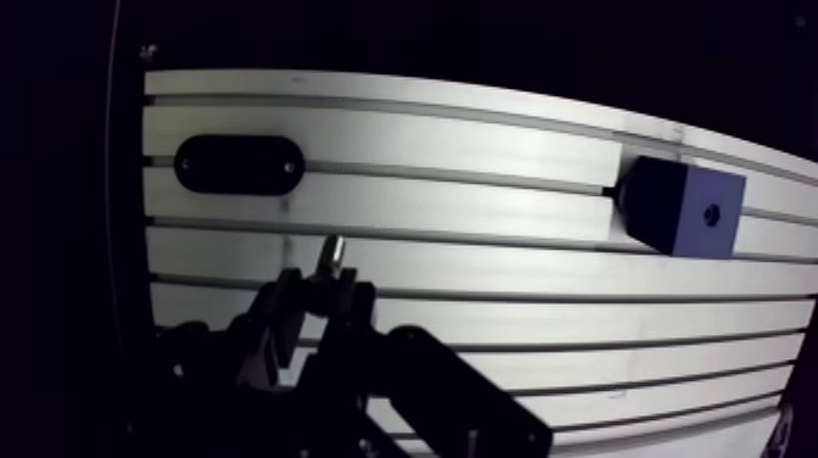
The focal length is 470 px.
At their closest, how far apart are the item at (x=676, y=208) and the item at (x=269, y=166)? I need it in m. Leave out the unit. 0.260
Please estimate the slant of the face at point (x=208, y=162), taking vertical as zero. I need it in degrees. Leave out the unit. 81
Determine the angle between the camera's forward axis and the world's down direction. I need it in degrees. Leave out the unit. 15
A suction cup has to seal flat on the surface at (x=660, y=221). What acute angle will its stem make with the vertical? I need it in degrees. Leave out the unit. 87
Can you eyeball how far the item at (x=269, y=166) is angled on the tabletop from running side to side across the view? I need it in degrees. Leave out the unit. 4
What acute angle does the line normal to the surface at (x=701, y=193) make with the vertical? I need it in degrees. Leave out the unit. 0
